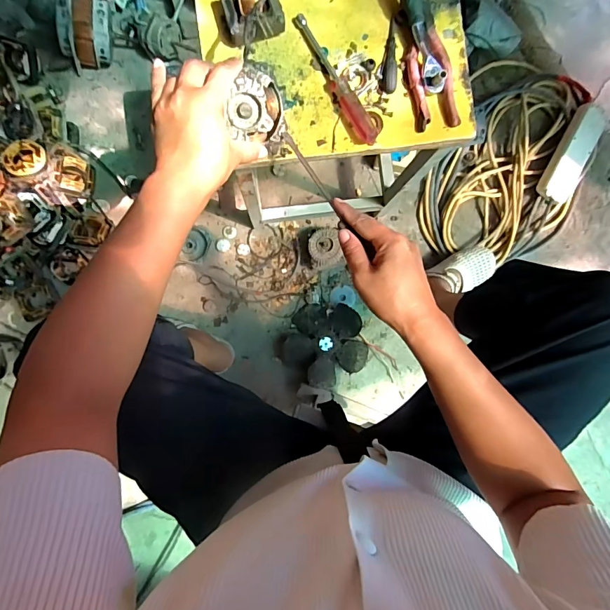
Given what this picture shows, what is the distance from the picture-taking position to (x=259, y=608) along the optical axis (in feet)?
0.723

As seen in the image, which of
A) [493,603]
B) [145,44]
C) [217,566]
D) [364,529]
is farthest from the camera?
[145,44]

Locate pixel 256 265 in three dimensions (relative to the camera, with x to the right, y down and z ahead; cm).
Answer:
(-11.1, -9.2, 91.3)

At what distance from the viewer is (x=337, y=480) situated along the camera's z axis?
347 mm

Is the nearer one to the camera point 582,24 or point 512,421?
point 512,421

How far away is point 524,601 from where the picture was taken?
8.63 inches

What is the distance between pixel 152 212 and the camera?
0.328 meters

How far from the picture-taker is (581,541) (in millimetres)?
272

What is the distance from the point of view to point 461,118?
1.607 feet

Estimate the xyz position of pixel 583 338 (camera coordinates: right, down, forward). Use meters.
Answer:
(0.317, 0.038, 0.448)

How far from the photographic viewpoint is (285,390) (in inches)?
35.27

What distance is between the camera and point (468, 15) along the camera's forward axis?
0.850m

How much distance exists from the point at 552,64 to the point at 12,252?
4.375ft

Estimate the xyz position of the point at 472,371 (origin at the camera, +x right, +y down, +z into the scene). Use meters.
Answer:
(0.157, 0.063, 0.369)

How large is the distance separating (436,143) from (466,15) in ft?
1.899

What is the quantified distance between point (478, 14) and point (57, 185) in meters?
0.961

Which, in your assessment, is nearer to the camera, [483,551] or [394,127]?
[483,551]

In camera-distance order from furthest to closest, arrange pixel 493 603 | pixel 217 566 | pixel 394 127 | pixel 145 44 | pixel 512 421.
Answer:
pixel 145 44 > pixel 394 127 > pixel 512 421 > pixel 217 566 > pixel 493 603

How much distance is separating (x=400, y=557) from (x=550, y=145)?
3.273 ft

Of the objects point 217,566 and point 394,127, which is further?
point 394,127

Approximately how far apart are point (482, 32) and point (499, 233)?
441 mm

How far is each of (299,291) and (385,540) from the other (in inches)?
26.35

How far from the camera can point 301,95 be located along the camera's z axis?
0.493 meters
